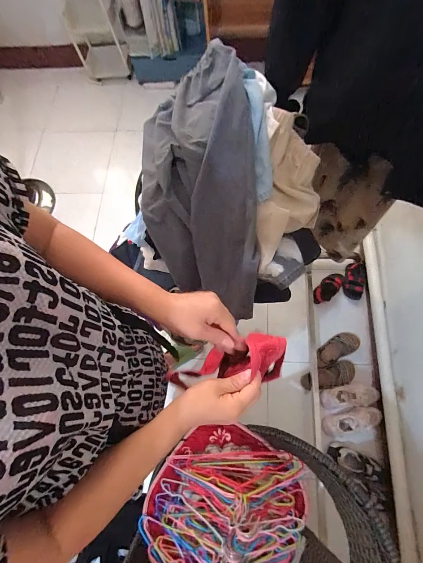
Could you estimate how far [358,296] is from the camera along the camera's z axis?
129.0cm

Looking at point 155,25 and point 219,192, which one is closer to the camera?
point 219,192

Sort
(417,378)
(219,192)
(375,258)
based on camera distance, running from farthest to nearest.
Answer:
(375,258)
(417,378)
(219,192)

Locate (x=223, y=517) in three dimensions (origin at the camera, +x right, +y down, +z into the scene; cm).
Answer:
(3.1, 59.4, 59.5)

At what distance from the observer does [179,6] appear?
1779mm

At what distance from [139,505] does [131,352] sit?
97.7 cm

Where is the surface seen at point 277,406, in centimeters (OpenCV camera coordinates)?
(30.8, 58.9, 117.1)

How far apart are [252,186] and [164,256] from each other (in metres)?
0.275

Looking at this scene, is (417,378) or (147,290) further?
(417,378)

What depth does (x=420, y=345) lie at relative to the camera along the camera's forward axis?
101.2cm

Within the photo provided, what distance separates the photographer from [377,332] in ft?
3.903

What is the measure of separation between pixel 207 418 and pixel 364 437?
1062 millimetres

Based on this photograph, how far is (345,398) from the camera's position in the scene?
1.066m

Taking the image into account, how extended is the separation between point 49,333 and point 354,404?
3.963 ft

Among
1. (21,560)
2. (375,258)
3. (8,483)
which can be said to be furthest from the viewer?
(375,258)

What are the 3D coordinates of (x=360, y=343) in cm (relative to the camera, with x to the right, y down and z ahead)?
(70.2, 29.9, 120.4)

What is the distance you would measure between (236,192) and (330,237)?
64.3 cm

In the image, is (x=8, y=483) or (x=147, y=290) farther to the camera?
(x=147, y=290)

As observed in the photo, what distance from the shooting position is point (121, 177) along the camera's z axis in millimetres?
2071

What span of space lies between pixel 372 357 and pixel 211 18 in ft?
6.733

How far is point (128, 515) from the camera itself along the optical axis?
0.944m

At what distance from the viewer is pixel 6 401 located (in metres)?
0.193

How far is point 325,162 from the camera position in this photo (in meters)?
0.867
